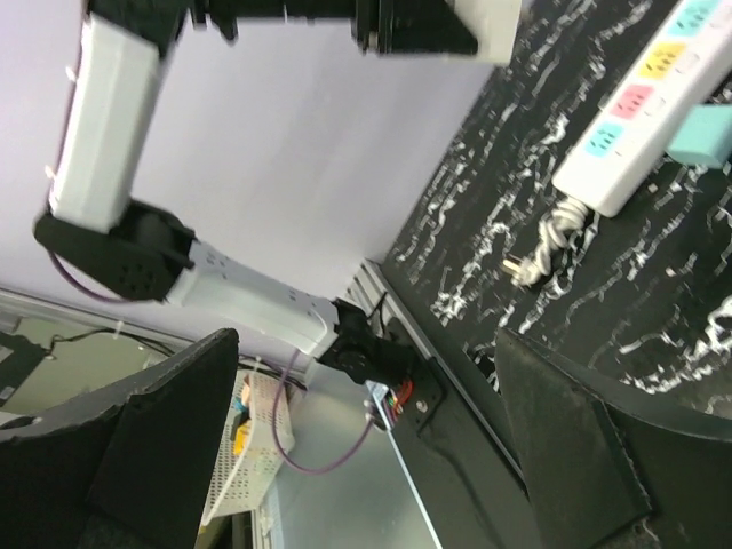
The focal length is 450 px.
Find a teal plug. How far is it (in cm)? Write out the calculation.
Location: (702, 140)
Opposite edges: (699, 105), (699, 164)
Apparent size = 164 − 105 = 59 px
Actual size ≈ 5.0 cm
Depth = focal length × actual size / apparent size = 450 × 5.0 / 59 = 38.1 cm
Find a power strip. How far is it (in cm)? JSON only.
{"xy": [684, 62], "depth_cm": 40.0}
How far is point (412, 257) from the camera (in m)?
0.752
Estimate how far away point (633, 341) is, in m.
0.385
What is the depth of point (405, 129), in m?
0.813
